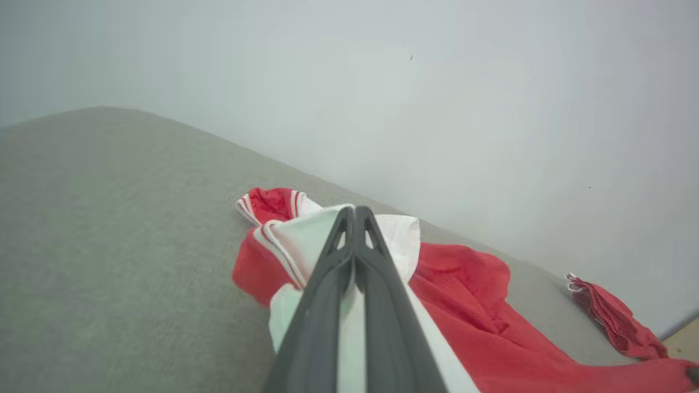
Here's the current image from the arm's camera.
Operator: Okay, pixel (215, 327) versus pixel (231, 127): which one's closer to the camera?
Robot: pixel (215, 327)
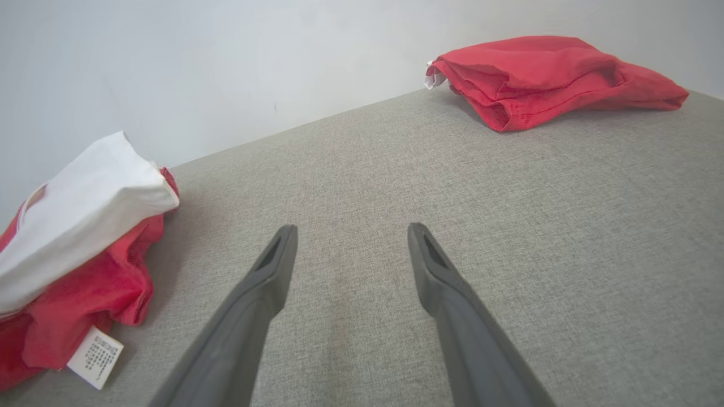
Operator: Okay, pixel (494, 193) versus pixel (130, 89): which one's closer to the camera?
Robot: pixel (494, 193)
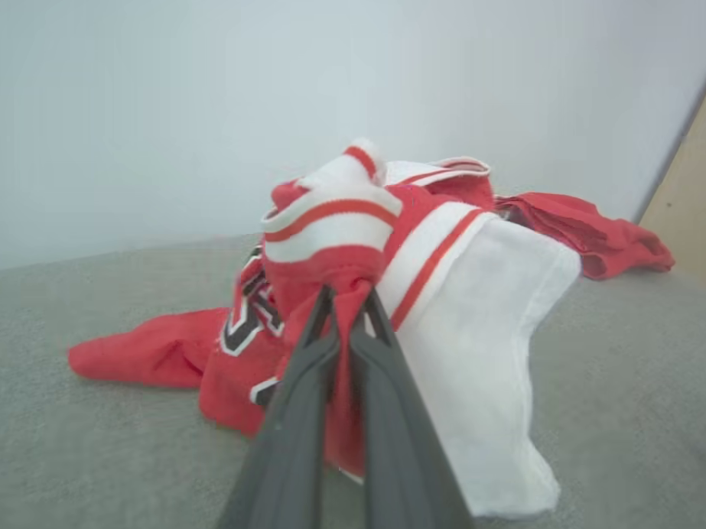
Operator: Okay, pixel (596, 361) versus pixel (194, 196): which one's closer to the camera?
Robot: pixel (596, 361)
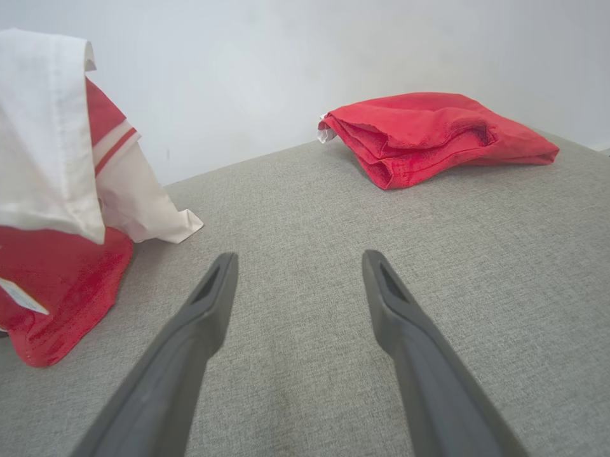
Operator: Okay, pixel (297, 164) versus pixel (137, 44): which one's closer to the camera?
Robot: pixel (297, 164)
